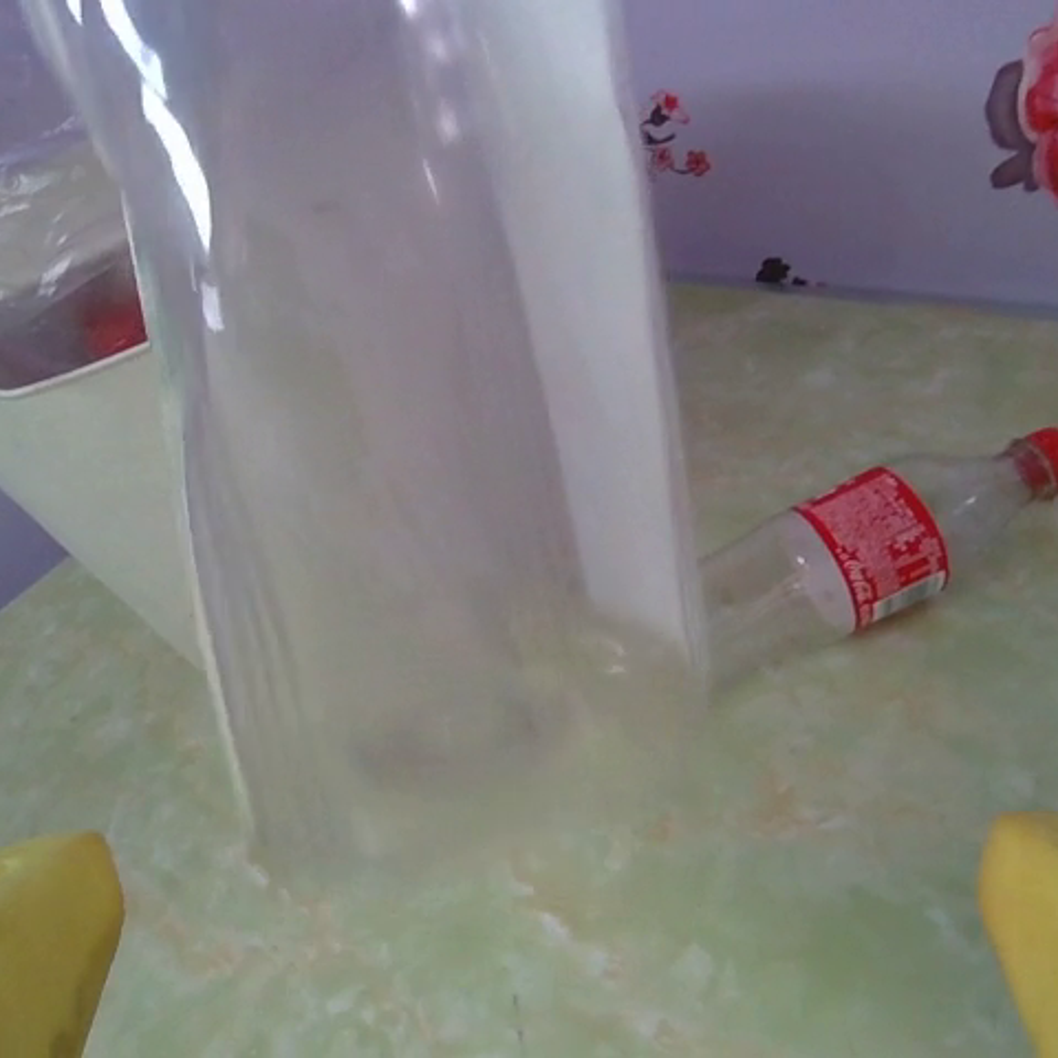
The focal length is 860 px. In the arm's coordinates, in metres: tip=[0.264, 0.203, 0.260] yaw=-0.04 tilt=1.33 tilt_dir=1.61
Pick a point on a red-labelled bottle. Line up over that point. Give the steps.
Red-labelled bottle: pixel (876, 554)
Spot straight below the gripper: below the picture
Error right in the picture ≈ 0.090 m
Error up in the picture ≈ 0.224 m
Picture right, in the arm's axes = (cos(yaw), sin(yaw)) = (cos(-0.04), sin(-0.04)) = (0.999, -0.040)
Picture up, in the arm's axes = (-sin(yaw), cos(yaw)) = (0.040, 0.999)
Move = error right · picture right + error up · picture up = 0.090 · (0.999, -0.040) + 0.224 · (0.040, 0.999) = (0.099, 0.220) m
New position = tip + move = (0.264, 0.203) + (0.099, 0.220) = (0.363, 0.423) m
Distance to move = √(0.099² + 0.220²) = 0.241 m
Lined up to begin with (within 0.02 m)? 0.241 ≥ 0.02, so no
